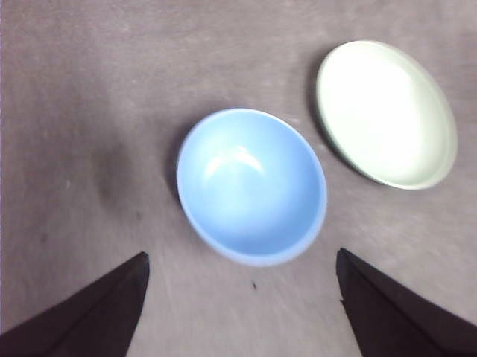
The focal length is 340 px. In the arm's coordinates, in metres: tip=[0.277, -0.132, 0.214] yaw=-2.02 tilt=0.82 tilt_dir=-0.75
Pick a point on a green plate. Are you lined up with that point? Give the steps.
Green plate: at (388, 119)
Spot straight below the gripper: (177, 299)
Error right in the image ≈ 0.253 m
Error up in the image ≈ 0.225 m
Image right, in the arm's axes = (cos(yaw), sin(yaw)) = (cos(-2.02), sin(-2.02)) = (-0.434, -0.901)
Image up, in the arm's axes = (-sin(yaw), cos(yaw)) = (0.901, -0.434)
Move = error right * image right + error up * image up = 0.253 * (-0.434, -0.901) + 0.225 * (0.901, -0.434) = (0.093, -0.326) m
Target = tip + move = (0.277, -0.132) + (0.093, -0.326) = (0.370, -0.458) m
Length of the move = sqrt(0.093^2 + (-0.326)^2) = 0.339 m
Lined up (within 0.02 m)? 0.339 >= 0.02, so no
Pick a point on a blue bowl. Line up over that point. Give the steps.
Blue bowl: at (252, 185)
Spot straight below the gripper: (177, 299)
Error right in the image ≈ 0.064 m
Error up in the image ≈ 0.107 m
Image right, in the arm's axes = (cos(yaw), sin(yaw)) = (cos(-2.02), sin(-2.02)) = (-0.434, -0.901)
Image up, in the arm's axes = (-sin(yaw), cos(yaw)) = (0.901, -0.434)
Move = error right * image right + error up * image up = 0.064 * (-0.434, -0.901) + 0.107 * (0.901, -0.434) = (0.069, -0.104) m
Target = tip + move = (0.277, -0.132) + (0.069, -0.104) = (0.346, -0.236) m
Length of the move = sqrt(0.069^2 + (-0.104)^2) = 0.125 m
Already lined up (within 0.02 m)? 0.125 >= 0.02, so no
